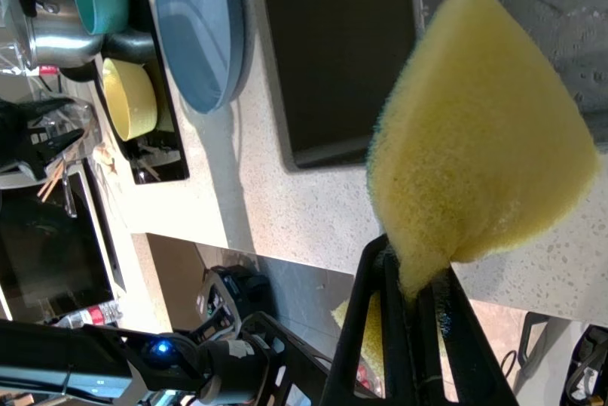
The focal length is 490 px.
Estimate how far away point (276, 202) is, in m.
0.548
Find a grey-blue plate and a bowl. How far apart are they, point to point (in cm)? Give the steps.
Grey-blue plate: at (200, 23), depth ≈ 56.5 cm
Bowl: at (126, 84), depth ≈ 73.2 cm
Gap across the image ≈ 16.7 cm
Depth gap = 73.2 - 56.5 = 16.7 cm
Distance = √(gap across the image² + depth gap²) = √(16.7² + 16.7²) = 23.6 cm
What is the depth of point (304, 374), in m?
0.635
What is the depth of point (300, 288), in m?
2.470
